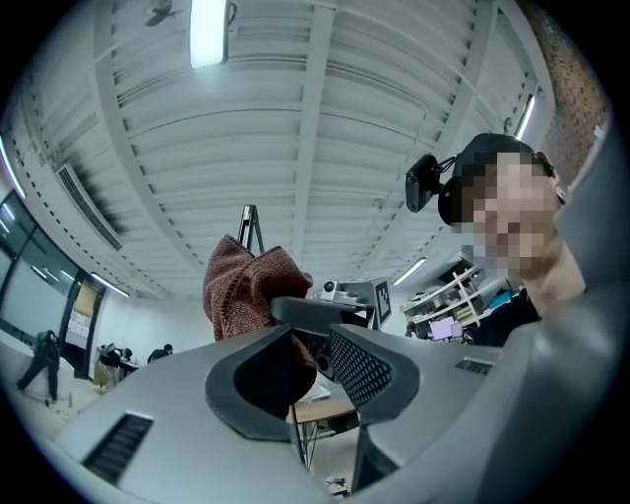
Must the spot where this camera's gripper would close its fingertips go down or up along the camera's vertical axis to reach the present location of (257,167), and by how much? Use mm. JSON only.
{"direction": "up", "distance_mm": 765}

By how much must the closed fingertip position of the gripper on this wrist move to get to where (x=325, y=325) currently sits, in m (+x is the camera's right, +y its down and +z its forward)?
(0.006, 0.023, 0.025)

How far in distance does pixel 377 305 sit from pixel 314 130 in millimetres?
1233

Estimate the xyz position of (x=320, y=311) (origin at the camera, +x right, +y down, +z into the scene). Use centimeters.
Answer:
(0.9, 6.1, 13.6)

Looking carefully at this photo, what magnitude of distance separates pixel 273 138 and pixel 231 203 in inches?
30.78

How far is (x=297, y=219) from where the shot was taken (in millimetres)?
1629

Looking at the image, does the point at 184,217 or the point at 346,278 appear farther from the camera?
the point at 346,278

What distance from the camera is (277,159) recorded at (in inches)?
45.97

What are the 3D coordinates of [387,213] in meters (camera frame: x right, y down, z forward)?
(1.064, -0.484, 1.912)

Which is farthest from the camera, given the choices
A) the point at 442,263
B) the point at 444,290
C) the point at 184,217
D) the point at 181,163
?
the point at 442,263

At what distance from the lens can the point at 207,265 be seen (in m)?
2.198

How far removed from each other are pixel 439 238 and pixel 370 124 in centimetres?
286.6

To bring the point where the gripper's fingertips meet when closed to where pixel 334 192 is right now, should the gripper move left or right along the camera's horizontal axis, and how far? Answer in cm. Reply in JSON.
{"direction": "right", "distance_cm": 24.2}

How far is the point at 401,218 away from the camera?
1.902 metres

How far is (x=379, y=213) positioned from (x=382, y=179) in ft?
1.725

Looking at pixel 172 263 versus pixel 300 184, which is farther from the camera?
pixel 172 263

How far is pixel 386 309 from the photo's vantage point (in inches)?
7.50

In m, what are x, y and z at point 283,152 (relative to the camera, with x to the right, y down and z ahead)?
(-0.228, -0.811, 1.123)

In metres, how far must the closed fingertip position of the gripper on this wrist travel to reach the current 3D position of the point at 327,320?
0.033

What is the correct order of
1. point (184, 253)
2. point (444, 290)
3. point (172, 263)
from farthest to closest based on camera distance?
point (444, 290), point (172, 263), point (184, 253)

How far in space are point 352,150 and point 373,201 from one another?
0.731m

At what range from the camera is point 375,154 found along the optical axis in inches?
48.37

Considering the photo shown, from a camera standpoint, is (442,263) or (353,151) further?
(442,263)

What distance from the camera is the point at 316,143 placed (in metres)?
1.105

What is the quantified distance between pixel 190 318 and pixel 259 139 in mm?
3985

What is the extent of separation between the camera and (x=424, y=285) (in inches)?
169.92

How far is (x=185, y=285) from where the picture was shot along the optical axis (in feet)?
8.694
